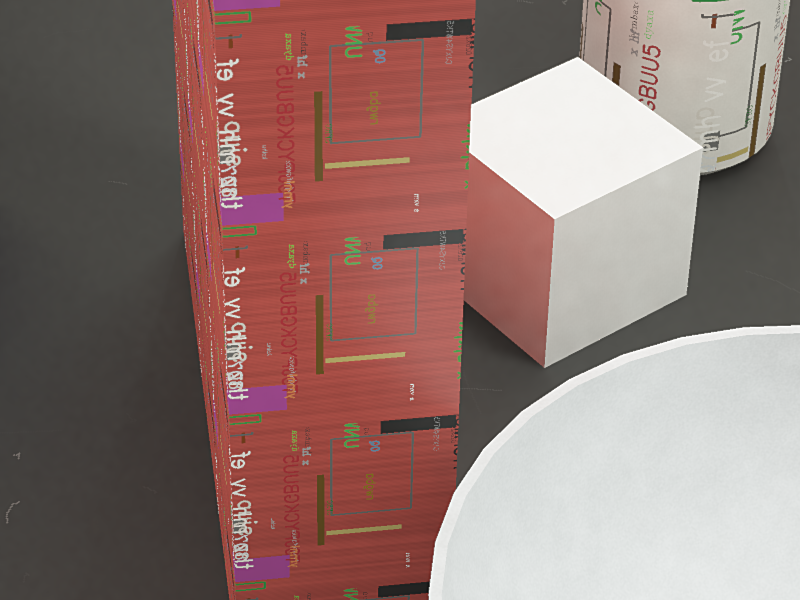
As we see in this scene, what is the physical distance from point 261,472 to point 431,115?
11.3cm

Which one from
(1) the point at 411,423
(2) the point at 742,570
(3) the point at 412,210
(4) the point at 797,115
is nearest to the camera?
(3) the point at 412,210

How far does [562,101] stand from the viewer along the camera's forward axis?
79.9 cm

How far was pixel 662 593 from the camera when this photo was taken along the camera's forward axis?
0.696m

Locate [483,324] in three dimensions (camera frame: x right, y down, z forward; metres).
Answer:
(0.026, 0.008, 0.808)

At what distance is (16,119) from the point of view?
2.901 ft

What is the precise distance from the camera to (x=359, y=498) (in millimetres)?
662

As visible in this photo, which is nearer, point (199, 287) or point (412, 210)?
point (412, 210)

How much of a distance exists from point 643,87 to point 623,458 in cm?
18.8

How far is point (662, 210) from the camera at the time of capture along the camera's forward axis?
78.7 cm

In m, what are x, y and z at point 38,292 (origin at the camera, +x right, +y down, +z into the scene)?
(-0.112, -0.002, 0.816)

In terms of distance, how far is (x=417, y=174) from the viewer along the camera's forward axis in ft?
1.959

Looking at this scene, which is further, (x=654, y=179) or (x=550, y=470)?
(x=654, y=179)

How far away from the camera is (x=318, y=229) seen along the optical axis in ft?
1.980

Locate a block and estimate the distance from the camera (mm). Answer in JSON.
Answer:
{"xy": [575, 211], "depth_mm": 760}

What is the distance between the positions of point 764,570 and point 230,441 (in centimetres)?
15.6

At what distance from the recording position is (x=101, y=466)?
0.758 metres

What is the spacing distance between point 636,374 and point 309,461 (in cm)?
9.0
